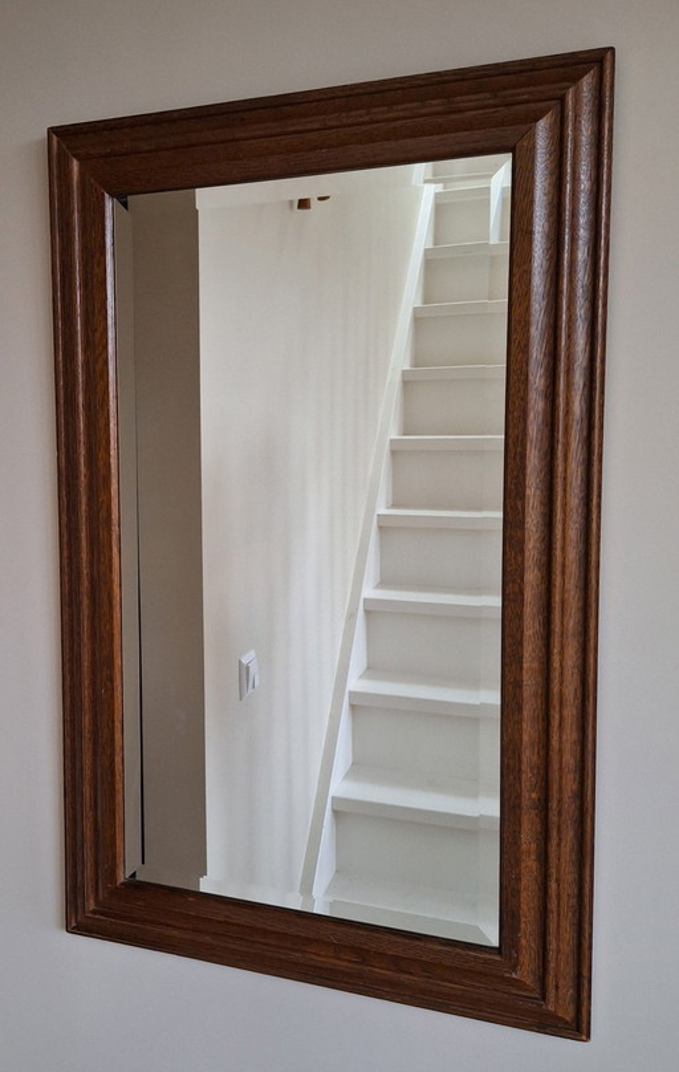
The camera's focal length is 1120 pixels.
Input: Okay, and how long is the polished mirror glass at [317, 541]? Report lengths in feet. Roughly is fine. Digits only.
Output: 3
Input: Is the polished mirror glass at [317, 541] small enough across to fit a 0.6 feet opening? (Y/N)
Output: N
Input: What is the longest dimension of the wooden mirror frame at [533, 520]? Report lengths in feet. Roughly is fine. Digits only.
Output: 3
